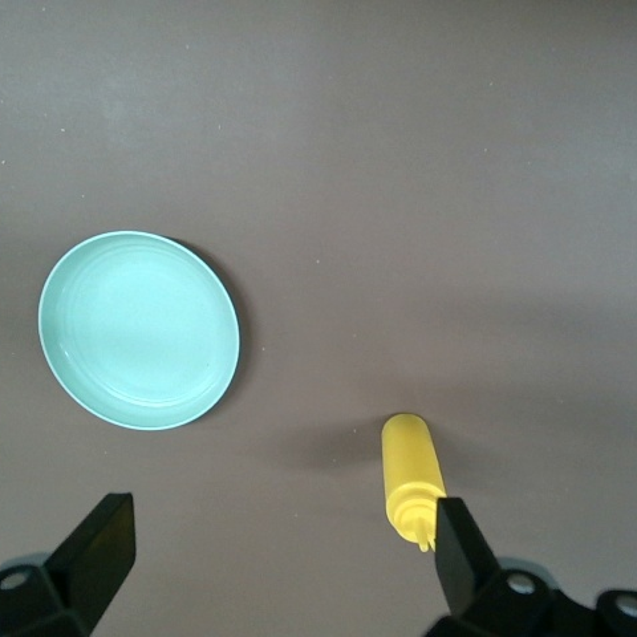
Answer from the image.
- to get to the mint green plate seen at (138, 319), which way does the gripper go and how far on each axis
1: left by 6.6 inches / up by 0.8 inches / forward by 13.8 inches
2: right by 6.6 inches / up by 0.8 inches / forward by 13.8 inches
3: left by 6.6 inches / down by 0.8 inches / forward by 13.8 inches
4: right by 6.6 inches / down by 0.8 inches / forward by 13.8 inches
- 1
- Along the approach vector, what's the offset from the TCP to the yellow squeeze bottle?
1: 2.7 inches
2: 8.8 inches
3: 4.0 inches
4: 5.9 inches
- 2
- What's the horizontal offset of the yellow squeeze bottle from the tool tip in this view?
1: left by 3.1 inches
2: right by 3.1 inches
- 2
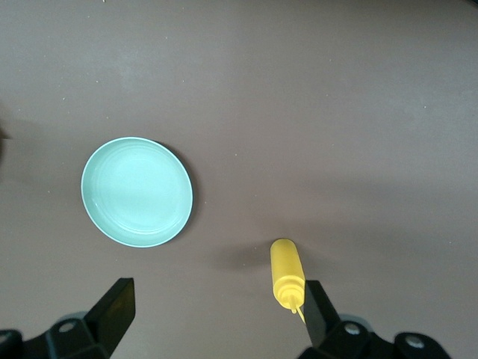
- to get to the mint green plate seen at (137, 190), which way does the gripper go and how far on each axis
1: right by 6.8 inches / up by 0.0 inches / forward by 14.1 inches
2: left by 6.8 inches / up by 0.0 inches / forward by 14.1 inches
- 2
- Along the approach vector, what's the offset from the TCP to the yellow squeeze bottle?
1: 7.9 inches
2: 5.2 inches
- 1
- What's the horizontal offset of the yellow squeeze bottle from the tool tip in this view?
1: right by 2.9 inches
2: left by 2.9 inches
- 1
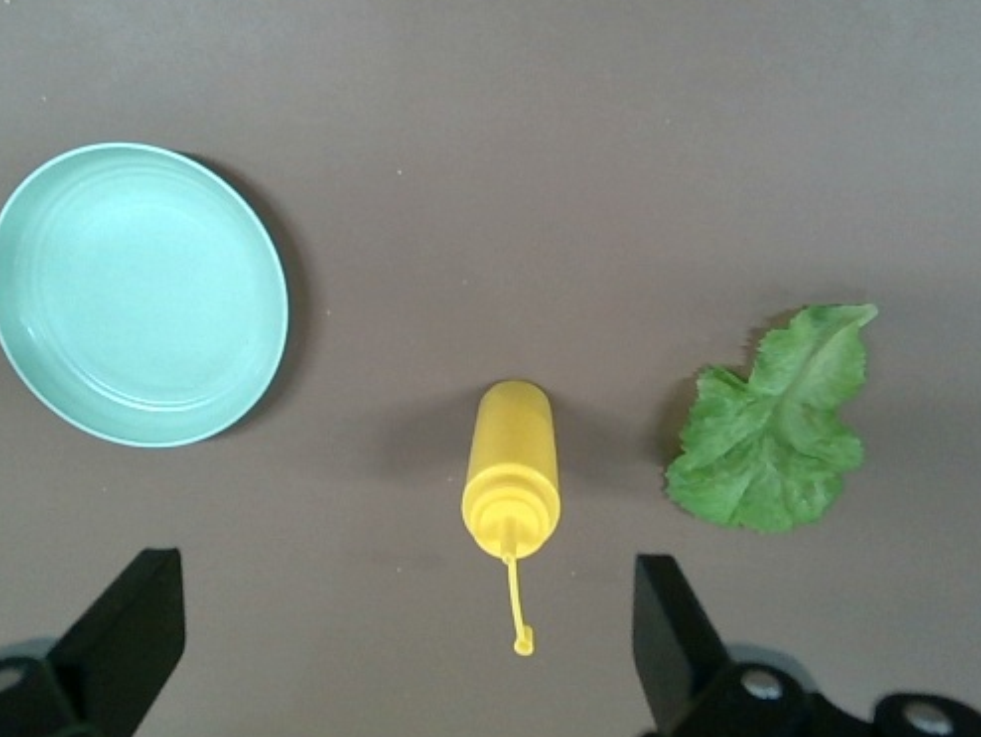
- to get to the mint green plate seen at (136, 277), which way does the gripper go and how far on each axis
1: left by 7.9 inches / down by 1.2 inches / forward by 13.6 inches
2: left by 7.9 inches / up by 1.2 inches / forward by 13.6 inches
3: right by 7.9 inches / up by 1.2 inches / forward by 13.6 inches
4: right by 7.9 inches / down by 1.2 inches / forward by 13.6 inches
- 2
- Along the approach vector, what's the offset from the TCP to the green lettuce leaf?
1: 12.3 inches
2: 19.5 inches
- 1
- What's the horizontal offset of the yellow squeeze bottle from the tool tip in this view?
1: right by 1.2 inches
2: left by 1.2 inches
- 1
